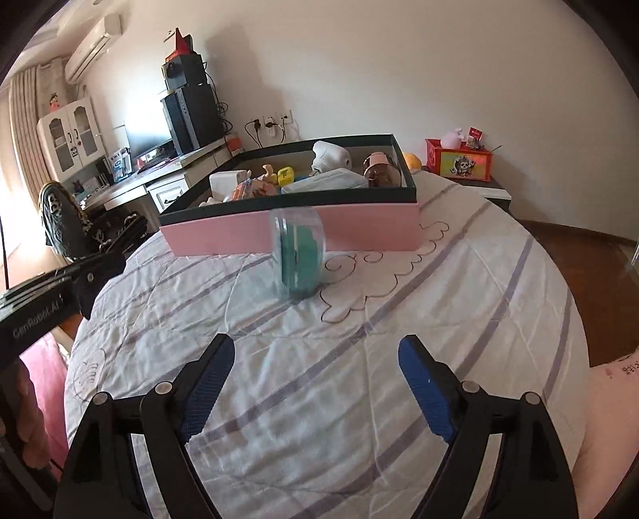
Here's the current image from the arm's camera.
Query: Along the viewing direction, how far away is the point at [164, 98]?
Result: 84.2 centimetres
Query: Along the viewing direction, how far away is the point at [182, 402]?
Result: 6.3 centimetres
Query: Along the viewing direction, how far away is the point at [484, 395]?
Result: 6.1 centimetres
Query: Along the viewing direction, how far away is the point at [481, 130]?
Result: 95.9 centimetres
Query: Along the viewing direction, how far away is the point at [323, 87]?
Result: 102.8 centimetres
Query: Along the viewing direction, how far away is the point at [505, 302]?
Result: 13.9 centimetres
